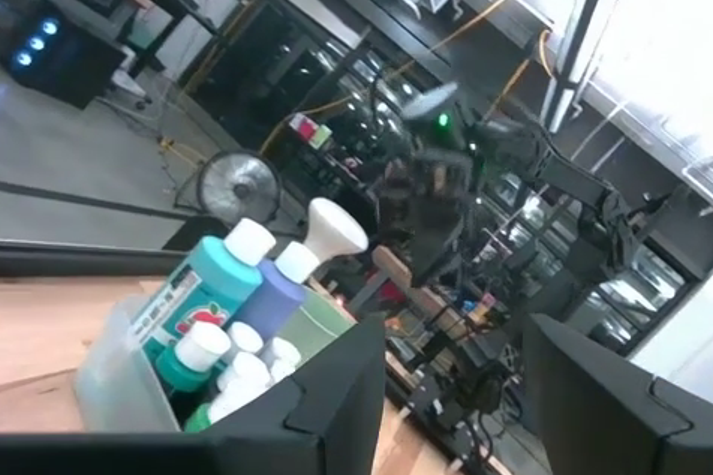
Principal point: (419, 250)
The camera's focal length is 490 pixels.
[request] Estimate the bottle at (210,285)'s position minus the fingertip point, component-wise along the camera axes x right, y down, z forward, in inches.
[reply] (-5.8, 0.2, 8.2)
